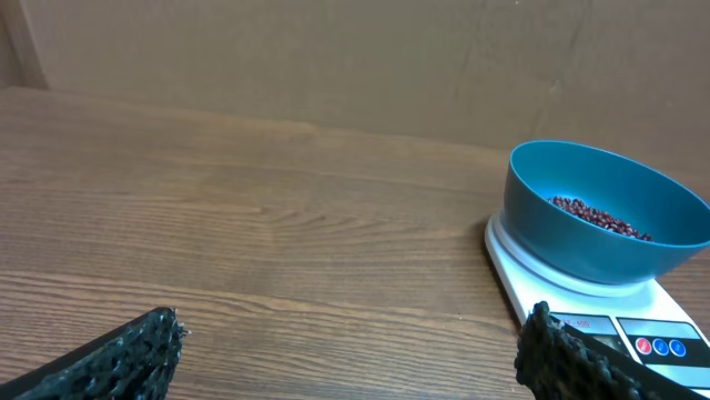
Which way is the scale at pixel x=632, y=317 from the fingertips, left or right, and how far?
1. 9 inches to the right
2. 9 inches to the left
1.
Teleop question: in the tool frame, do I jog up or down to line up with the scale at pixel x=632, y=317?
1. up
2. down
2.
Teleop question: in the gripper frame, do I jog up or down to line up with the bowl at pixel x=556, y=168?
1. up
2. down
2.
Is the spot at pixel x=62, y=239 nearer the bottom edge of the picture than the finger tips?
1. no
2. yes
1.
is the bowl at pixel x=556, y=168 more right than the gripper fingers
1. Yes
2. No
1.
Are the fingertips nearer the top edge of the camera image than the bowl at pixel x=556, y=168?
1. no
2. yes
1.
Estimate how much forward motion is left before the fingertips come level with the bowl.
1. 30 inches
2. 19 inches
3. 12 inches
3.
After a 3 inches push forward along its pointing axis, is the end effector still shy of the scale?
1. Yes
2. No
1.
